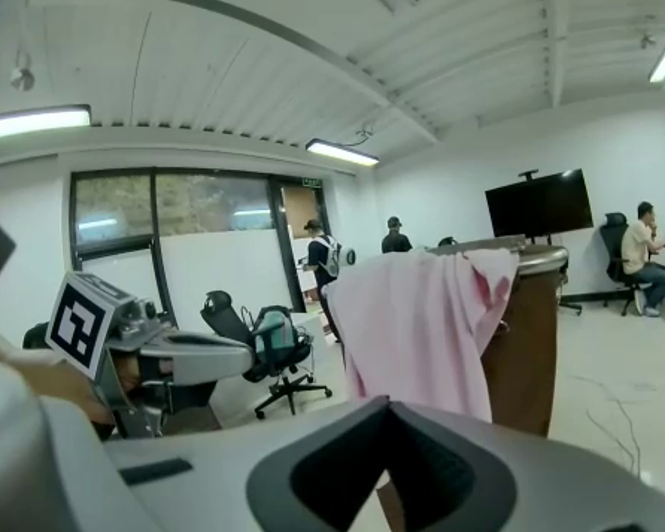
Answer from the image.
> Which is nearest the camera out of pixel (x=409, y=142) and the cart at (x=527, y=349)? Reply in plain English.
Pretty sure it's the cart at (x=527, y=349).
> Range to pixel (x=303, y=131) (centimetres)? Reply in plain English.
About 289cm.
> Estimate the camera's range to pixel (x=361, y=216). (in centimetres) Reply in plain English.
Roughly 419cm.
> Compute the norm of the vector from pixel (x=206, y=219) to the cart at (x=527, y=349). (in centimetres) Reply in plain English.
Best guess: 341cm.
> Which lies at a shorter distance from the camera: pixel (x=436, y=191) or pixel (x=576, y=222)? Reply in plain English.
Pixel (x=576, y=222) is in front.
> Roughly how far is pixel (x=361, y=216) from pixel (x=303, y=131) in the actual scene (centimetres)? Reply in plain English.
About 184cm.
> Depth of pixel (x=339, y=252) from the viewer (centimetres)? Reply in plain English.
It's 295cm away.
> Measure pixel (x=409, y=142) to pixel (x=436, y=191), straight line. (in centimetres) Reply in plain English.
99cm
